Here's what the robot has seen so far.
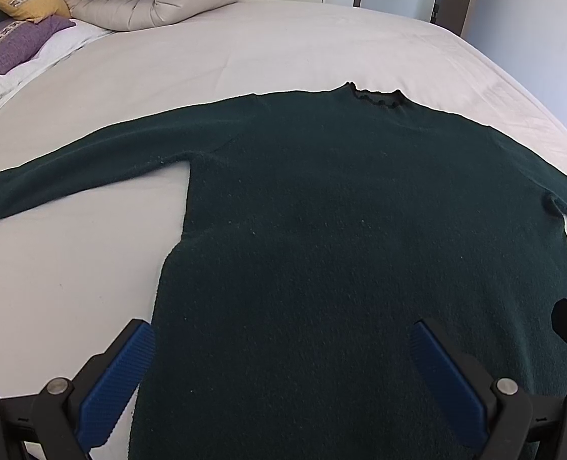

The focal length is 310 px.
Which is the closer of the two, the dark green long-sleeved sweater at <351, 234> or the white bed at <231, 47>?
the dark green long-sleeved sweater

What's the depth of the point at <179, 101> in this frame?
43.6 cm

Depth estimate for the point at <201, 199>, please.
29.7 cm

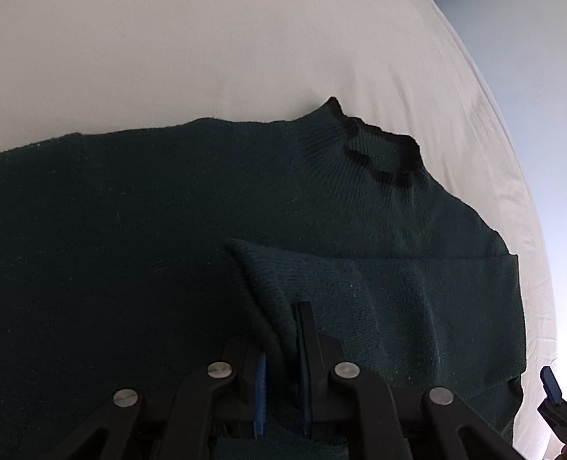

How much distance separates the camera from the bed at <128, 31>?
15.0 cm

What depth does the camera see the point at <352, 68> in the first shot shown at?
56.7 cm

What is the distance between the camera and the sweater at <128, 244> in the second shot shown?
11.6 cm

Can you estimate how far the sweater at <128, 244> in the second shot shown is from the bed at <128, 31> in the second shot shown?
14.0 cm

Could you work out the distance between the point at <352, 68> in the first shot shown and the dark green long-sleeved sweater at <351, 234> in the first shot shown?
45.3 cm

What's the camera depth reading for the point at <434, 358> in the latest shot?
18.1 cm

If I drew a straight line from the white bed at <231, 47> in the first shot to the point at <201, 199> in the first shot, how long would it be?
51.5 cm

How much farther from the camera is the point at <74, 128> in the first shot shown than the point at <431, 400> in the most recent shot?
32.5 cm

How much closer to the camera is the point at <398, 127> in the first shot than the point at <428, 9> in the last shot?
23.3 cm

